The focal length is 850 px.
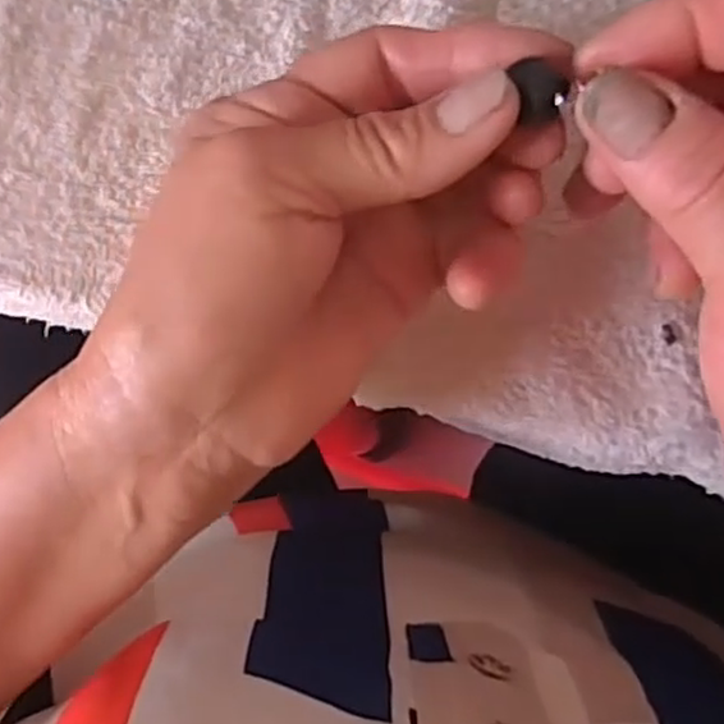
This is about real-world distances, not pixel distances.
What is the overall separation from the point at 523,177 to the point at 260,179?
0.070 meters

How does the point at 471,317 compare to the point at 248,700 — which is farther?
the point at 471,317

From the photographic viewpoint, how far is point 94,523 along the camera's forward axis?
8.33 inches

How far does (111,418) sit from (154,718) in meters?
0.082

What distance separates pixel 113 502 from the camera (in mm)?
209

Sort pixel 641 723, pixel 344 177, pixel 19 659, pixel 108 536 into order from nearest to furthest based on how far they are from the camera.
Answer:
1. pixel 344 177
2. pixel 108 536
3. pixel 19 659
4. pixel 641 723

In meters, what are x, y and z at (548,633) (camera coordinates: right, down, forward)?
(0.061, 0.091, 0.307)

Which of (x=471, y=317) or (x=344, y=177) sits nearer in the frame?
(x=344, y=177)

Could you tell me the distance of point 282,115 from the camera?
0.212m

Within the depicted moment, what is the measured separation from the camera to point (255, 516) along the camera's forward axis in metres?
0.402

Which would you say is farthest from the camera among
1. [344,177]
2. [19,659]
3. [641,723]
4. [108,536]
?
[641,723]

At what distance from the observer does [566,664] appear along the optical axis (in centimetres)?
29.1

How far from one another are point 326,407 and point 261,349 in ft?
0.096

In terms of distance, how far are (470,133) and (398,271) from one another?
0.050 meters

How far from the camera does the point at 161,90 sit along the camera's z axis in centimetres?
27.0

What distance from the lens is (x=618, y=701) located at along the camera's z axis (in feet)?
0.903

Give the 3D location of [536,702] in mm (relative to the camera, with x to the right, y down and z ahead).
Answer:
(49, 100, 268)

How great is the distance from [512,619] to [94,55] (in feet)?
0.785

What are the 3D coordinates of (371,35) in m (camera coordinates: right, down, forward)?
(0.002, -0.083, 0.216)

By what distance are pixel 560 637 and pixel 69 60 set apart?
0.834ft

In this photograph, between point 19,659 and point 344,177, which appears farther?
point 19,659

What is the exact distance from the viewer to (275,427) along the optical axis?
208 mm

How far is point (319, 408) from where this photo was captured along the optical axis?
21.6 cm
